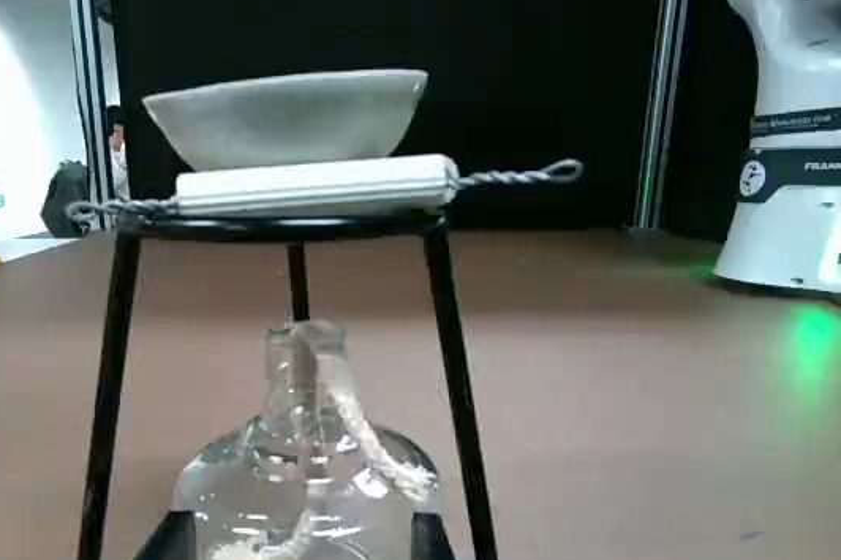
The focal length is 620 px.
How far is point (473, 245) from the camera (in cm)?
106.0
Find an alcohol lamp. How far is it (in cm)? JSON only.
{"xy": [304, 527], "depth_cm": 15.4}
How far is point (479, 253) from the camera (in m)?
0.955
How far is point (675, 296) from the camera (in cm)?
64.8
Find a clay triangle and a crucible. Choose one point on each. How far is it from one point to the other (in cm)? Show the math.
Clay triangle: pixel (310, 182), depth ~ 11.7 cm
Crucible: pixel (283, 114), depth ~ 11.7 cm
Gap across the image ~ 1.4 cm
Depth gap = 11.7 - 11.7 = 0.0 cm
Straight-line distance = sqrt(gap across the image**2 + depth gap**2) = sqrt(1.4**2 + 0.0**2) = 1.4 cm
